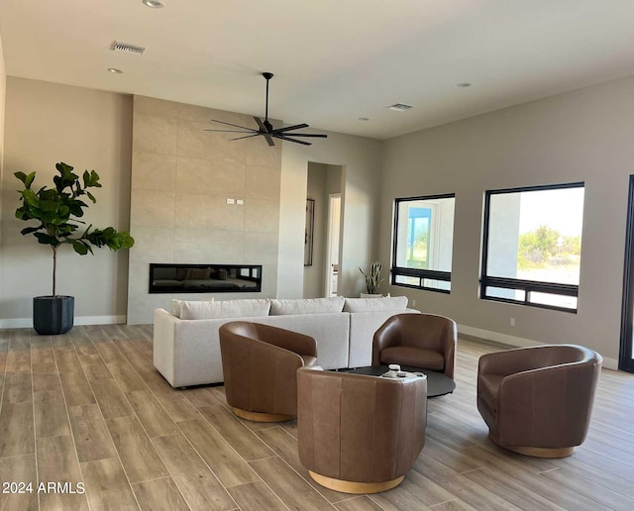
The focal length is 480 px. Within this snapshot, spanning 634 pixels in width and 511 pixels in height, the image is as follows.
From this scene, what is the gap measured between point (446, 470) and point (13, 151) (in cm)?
683

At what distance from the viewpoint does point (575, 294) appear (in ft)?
20.6

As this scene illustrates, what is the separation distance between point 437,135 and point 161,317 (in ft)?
19.4

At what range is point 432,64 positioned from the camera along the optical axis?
557 centimetres

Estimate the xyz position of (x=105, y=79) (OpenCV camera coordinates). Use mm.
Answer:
(-2907, -2417, 6633)

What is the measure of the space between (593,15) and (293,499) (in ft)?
14.9

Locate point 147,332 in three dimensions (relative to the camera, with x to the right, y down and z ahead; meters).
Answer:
(-2.41, 1.09, 6.85)

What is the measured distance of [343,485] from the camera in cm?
266

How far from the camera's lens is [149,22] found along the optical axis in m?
4.71

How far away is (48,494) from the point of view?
2.51m

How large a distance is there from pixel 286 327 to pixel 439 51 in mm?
3337

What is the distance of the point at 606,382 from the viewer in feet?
16.9

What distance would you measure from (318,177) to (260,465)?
849 cm

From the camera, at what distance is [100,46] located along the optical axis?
5414 mm

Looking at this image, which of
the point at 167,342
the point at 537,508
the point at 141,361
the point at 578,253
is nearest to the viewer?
the point at 537,508

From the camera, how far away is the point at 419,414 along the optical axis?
9.02 ft

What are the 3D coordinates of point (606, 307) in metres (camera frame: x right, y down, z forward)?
(3.52, 0.63, 5.87)

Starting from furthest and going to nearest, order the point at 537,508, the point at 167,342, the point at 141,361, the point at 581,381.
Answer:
the point at 141,361, the point at 167,342, the point at 581,381, the point at 537,508

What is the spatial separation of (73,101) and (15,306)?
3.05 metres

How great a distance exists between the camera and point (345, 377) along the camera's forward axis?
2.55 m

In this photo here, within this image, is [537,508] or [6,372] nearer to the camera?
[537,508]

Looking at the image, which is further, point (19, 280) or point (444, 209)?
point (444, 209)

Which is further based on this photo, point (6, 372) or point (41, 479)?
point (6, 372)
